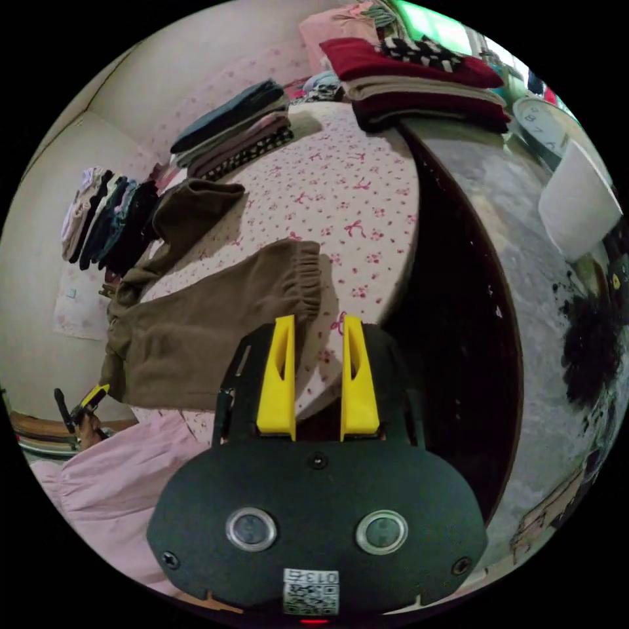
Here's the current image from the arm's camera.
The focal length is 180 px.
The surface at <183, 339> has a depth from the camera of 10.7 inches.
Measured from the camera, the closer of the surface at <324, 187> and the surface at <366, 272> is the surface at <366, 272>.
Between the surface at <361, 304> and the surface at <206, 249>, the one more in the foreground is the surface at <361, 304>.
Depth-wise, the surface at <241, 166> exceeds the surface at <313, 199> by 4.5 inches.
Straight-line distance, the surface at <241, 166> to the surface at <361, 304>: 19.7 inches.
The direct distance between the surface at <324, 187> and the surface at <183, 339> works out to 13.7 inches.
